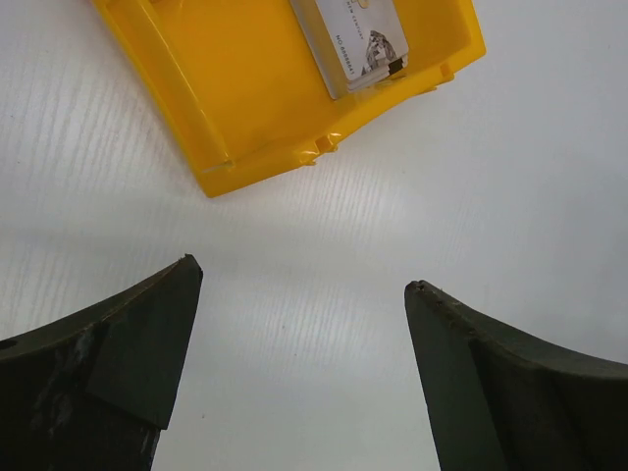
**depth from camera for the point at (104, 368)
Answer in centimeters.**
8.5 cm.

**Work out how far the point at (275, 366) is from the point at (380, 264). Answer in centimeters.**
11.2 cm.

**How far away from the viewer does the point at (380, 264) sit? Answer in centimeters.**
30.6 cm.

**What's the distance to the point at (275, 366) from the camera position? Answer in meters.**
0.279 m.

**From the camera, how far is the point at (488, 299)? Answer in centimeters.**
36.0 cm.

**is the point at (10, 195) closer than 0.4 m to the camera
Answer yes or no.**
Yes.

